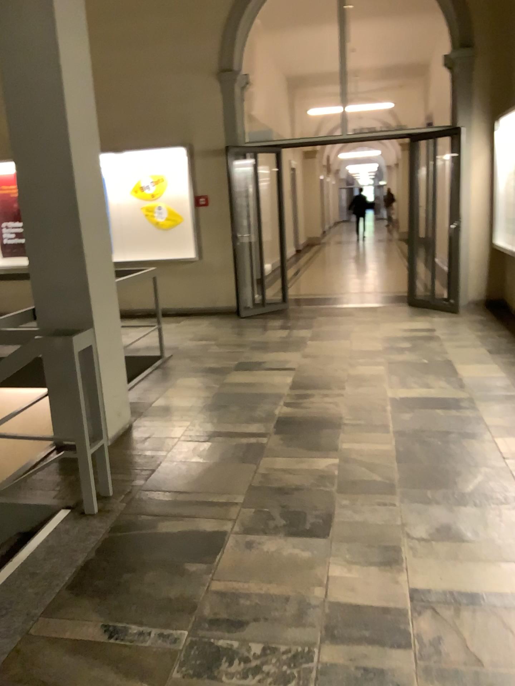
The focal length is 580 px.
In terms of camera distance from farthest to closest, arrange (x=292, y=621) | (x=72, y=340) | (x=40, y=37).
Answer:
(x=40, y=37)
(x=72, y=340)
(x=292, y=621)

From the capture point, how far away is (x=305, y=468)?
3180 mm

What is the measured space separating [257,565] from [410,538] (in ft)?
2.19

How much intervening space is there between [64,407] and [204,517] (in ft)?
2.77

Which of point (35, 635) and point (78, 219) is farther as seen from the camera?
point (78, 219)

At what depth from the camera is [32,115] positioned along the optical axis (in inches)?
127

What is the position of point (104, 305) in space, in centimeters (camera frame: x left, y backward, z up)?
(99, -374, 23)

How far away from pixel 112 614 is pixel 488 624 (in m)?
1.32

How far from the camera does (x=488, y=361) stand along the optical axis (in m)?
4.88

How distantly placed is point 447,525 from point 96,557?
1.53 m

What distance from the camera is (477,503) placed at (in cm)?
273

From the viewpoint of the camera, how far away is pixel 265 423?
386cm

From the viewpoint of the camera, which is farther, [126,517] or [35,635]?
[126,517]

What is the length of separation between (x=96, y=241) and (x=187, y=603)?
2310 millimetres

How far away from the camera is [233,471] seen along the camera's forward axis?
10.5ft

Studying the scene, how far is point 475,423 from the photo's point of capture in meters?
3.67

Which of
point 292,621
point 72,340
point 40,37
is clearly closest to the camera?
point 292,621

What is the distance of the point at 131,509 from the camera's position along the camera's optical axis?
9.37 feet

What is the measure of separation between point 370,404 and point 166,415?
57.2 inches

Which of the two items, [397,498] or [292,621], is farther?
[397,498]

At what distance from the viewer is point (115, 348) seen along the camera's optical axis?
3826 mm

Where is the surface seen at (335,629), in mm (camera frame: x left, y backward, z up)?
(-262, -1985, -989)

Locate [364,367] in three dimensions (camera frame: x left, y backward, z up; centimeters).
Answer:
(-90, -494, -22)
